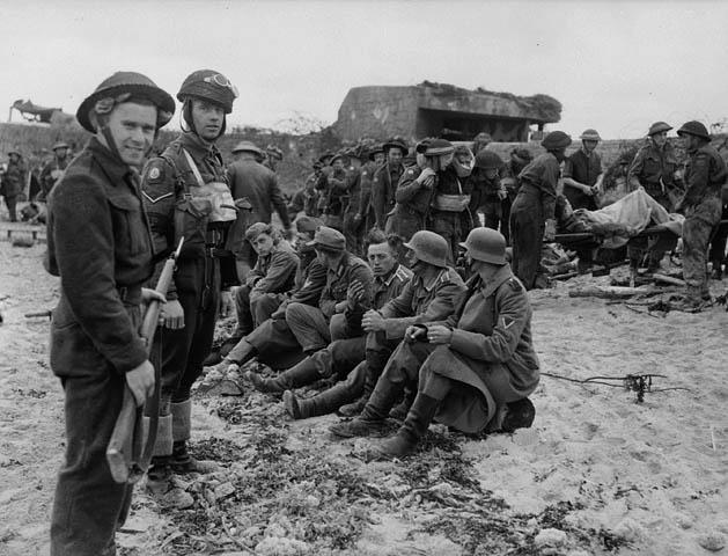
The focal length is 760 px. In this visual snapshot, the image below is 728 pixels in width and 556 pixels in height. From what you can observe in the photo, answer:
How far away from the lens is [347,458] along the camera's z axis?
14.9 ft

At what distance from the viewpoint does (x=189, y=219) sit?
3.79 metres

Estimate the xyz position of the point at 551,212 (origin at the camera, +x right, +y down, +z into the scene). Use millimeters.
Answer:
(2169, -757, 8789)

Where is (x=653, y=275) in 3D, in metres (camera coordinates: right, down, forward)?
(3.65, -0.04, 9.59)

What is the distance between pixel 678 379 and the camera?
6.04m

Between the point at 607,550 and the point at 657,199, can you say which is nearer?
the point at 607,550

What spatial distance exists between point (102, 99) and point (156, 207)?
3.59ft

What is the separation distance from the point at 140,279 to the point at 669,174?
849 cm

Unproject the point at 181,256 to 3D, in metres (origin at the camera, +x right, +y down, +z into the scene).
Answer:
(-0.92, -0.11, 3.83)

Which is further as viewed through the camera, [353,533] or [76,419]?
[353,533]

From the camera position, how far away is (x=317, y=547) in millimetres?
3432

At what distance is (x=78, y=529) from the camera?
262cm

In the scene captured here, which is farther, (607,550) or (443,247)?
(443,247)

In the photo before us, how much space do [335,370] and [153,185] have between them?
8.33 feet

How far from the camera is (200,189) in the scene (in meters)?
3.90

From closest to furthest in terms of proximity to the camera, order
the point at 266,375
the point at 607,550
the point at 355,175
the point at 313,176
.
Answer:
the point at 607,550 < the point at 266,375 < the point at 355,175 < the point at 313,176

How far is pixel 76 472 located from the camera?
2.61 metres

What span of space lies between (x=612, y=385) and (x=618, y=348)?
140cm

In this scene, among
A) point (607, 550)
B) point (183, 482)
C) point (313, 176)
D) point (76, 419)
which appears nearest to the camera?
point (76, 419)

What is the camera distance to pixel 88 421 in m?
2.62

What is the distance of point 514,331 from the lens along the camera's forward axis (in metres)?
4.60

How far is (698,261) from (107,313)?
7.23m

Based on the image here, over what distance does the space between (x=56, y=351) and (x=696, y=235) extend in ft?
23.5
